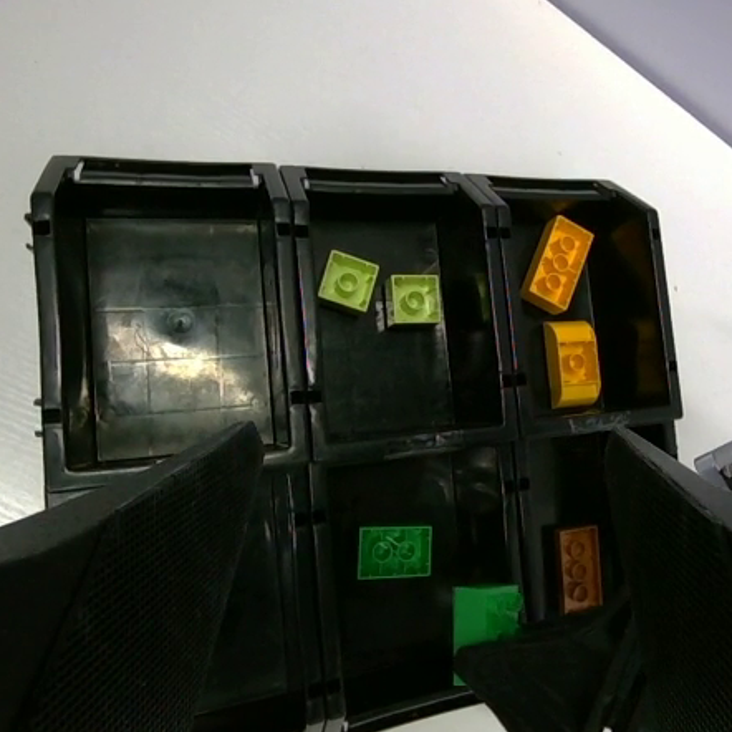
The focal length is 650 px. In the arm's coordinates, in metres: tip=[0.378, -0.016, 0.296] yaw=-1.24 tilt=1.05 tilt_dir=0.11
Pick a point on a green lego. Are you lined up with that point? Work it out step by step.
Green lego: pixel (398, 552)
Going straight down, the gripper lands at: (304, 436)
Gap right in the image ~ 0.071 m
Gap up in the image ~ -0.072 m
Image right, in the arm's axes = (cos(yaw), sin(yaw)) = (cos(-1.24), sin(-1.24)) = (0.325, -0.946)
Image up, in the arm's axes = (-sin(yaw), cos(yaw)) = (0.946, 0.325)
Move = gap right * image right + gap up * image up = 0.071 * (0.325, -0.946) + (-0.072) * (0.946, 0.325) = (-0.045, -0.091) m
Target = tip + move = (0.378, -0.016) + (-0.045, -0.091) = (0.333, -0.107) m
Length of the move = sqrt((-0.045)**2 + (-0.091)**2) = 0.102 m
Lined up (within 0.02 m)? 0.102 >= 0.02, so no
